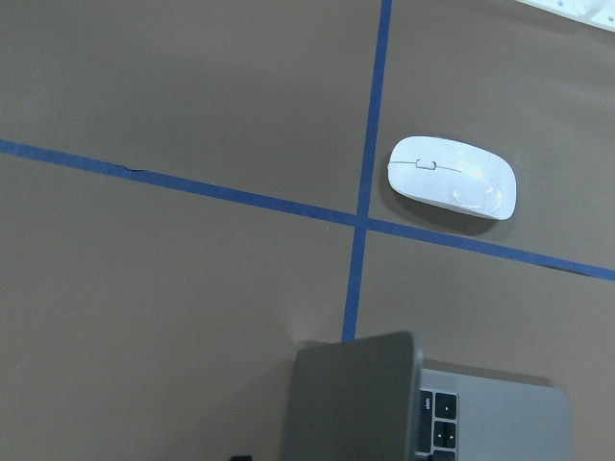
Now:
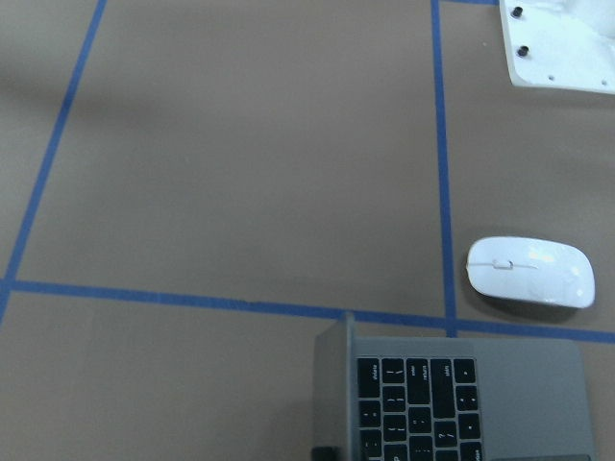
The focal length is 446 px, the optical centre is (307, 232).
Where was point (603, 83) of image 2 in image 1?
[560, 4]
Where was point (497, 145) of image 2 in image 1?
[441, 46]
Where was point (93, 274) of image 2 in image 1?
out of view
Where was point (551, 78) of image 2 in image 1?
out of view
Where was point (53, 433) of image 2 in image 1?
out of view
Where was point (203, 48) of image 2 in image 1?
out of view
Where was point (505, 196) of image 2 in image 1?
[441, 99]
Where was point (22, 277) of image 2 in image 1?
out of view
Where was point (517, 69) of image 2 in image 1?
out of view
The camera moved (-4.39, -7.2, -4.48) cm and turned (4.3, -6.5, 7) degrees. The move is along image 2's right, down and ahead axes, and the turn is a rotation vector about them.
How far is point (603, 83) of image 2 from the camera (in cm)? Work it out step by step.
Match in image 1: (560, 4)
Lens distortion: small
Corrected for the turn = (560, 4) rotated by (-4.3, 6.5, -7) degrees = (590, -2)
Parallax in y = -2 - 83 = -85 px
Pixels from centre = -2 - 232 = -234 px
Depth = (focal length * move down - pixels from centre * move ahead) / parallax = (446 * (-7.2) - (-234) * (-4.48)) / (-85) = (-3211.2 - 1048.32) / (-85) = -4259.52 / (-85) = 50.1 cm
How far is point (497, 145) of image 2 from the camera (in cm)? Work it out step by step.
Match in image 1: (441, 46)
Lens distortion: small
Corrected for the turn = (441, 46) rotated by (-4.3, 6.5, -7) degrees = (471, 60)
Parallax in y = 60 - 145 = -85 px
Pixels from centre = 60 - 232 = -172 px
Depth = (focal length * move down - pixels from centre * move ahead) / parallax = (446 * (-7.2) - (-172) * (-4.48)) / (-85) = (-3211.2 - 770.56) / (-85) = -3981.76 / (-85) = 46.8 cm
